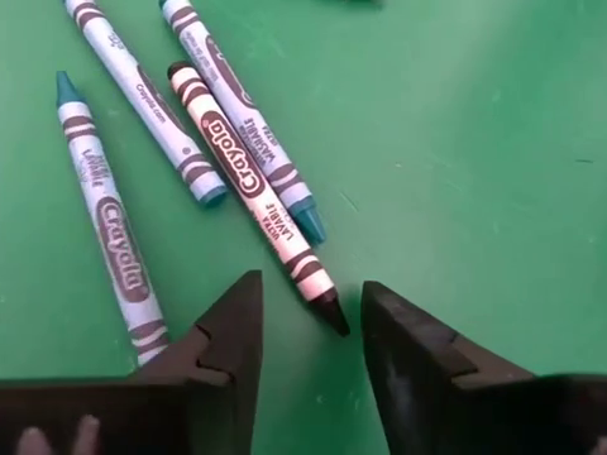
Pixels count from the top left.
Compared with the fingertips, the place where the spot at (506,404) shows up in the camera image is lower.
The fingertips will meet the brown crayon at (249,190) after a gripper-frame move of 0.017 m to the left, 0.026 m up and 0.013 m forward.
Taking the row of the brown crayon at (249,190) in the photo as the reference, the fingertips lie below it.
